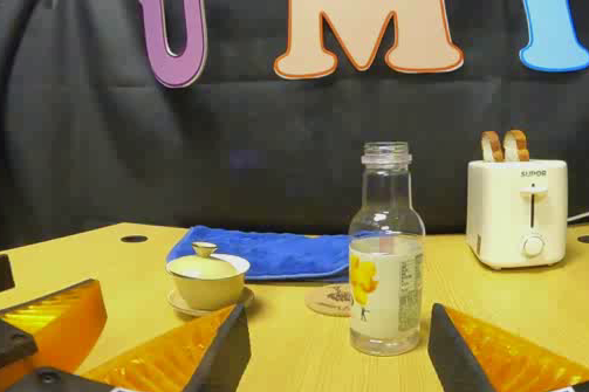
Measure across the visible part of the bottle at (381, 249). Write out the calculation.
Physical span ≈ 5.8 cm
Edges: (349, 249), (423, 249)
Span in the image = 423 − 349 = 74 px
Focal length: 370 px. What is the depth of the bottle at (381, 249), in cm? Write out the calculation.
Depth = focal length × physical span ÷ span in the image = 370 × 5.8 ÷ 74 = 29.0 cm
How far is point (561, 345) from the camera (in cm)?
24.7
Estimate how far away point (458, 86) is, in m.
0.673
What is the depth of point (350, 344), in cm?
30.3
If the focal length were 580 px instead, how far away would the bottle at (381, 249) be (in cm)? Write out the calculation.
Depth = focal length × physical span ÷ span in the image = 580 × 5.8 ÷ 74 = 45.5 cm
